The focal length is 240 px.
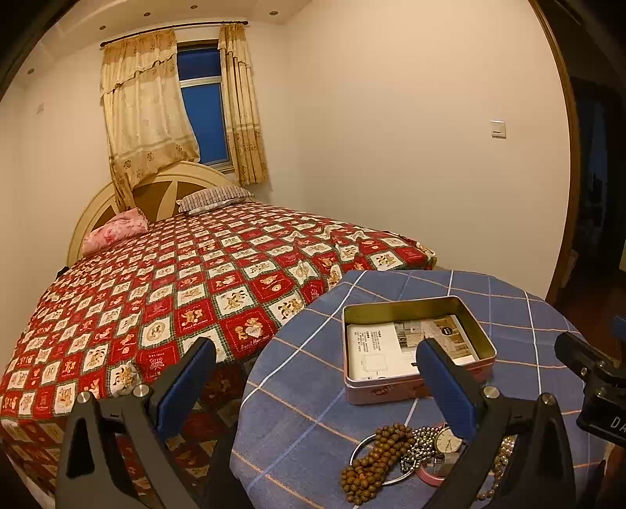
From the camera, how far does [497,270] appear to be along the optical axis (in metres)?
1.15

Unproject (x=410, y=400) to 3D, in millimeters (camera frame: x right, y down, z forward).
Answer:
(116, 159, 246)

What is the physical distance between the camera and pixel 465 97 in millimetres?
888

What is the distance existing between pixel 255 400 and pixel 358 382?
0.13 m

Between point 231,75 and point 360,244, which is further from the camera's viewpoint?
point 231,75

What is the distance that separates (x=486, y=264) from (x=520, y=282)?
255 mm

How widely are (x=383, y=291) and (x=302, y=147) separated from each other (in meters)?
2.27

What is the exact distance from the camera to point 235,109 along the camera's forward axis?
5.892 feet

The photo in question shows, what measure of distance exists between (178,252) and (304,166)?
185.4cm

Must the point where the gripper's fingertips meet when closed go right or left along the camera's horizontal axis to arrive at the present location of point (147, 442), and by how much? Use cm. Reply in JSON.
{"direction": "left", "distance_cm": 4.6}

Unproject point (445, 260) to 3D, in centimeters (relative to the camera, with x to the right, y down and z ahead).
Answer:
(88.1, -6.2, 146.0)

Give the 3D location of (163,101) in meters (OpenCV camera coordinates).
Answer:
(-1.321, -1.465, 1.387)

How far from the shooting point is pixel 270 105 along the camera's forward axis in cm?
202.3

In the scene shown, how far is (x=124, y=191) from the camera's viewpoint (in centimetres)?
145.8

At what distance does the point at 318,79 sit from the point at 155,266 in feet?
6.71

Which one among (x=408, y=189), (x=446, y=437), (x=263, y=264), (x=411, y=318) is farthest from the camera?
(x=408, y=189)

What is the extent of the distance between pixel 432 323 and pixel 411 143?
1401 millimetres

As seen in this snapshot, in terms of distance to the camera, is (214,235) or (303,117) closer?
(214,235)

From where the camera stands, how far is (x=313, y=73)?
1.69 meters

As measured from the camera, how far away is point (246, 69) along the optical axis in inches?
66.10

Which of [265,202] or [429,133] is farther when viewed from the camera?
[265,202]

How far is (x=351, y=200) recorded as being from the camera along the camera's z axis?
200.5 cm

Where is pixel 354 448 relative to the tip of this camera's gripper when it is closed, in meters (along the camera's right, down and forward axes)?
(0.041, 0.152, 0.069)

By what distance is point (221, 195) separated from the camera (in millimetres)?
1765

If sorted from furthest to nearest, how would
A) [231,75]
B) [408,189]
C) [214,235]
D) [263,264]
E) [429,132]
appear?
[231,75], [408,189], [429,132], [214,235], [263,264]

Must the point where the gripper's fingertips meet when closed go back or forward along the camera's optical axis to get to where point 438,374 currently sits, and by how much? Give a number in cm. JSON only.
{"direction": "back", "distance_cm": 4.8}

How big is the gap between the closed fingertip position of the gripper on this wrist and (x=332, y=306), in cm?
30.3
